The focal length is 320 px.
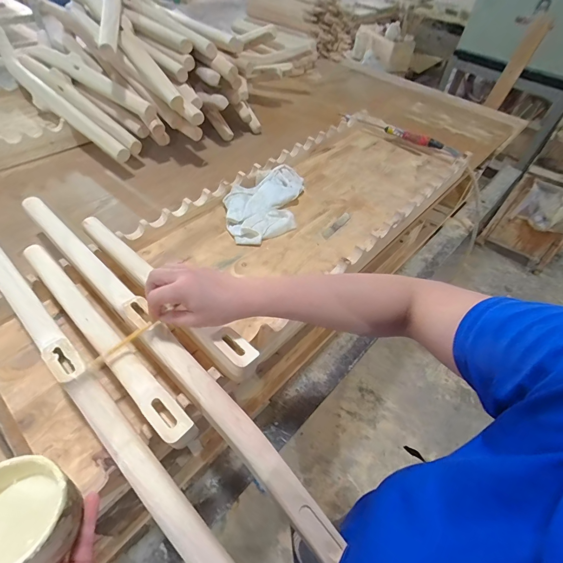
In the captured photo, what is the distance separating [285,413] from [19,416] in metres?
0.421

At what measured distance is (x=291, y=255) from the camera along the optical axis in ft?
2.102

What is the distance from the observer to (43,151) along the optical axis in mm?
833

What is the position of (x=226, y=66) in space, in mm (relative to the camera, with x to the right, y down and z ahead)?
(-136, -533, 804)

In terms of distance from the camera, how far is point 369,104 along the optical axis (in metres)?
1.218

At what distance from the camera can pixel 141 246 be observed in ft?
2.043

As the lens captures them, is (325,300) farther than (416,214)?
No

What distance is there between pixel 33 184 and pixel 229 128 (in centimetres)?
52.0

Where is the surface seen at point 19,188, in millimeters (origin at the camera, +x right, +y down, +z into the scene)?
(-611, -216, 755)

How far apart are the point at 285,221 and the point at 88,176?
1.750 feet

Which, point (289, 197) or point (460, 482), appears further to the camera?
point (289, 197)

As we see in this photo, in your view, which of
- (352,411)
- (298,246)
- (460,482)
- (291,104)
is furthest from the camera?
(352,411)

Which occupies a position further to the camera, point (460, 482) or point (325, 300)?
point (325, 300)

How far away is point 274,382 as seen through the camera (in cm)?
66.5

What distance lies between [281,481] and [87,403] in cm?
23.3

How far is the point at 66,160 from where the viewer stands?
0.847 metres

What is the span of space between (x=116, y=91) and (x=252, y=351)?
79.6 cm

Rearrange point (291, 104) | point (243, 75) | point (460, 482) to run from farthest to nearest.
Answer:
point (291, 104) → point (243, 75) → point (460, 482)

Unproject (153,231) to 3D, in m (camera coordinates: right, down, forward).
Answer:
(-0.248, -0.098, 0.629)

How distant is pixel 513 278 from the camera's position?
6.619ft

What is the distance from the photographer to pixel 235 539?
111.2 cm

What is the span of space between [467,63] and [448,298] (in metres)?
1.810

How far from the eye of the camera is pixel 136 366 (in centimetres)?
39.0
